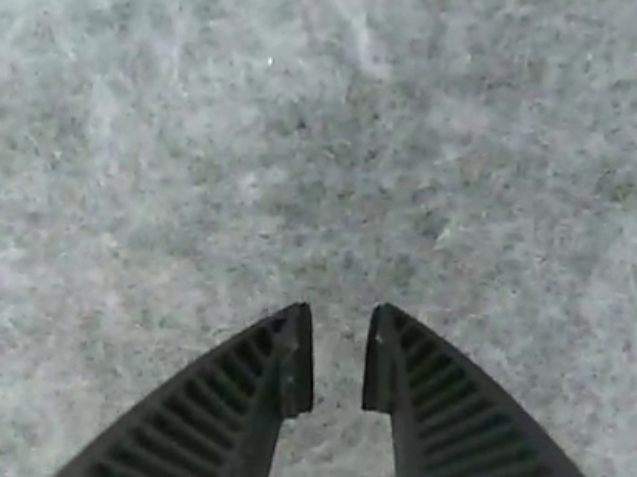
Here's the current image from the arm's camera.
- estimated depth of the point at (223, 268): 0.14 m
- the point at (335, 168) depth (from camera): 0.14 m
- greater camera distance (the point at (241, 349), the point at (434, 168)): the point at (434, 168)
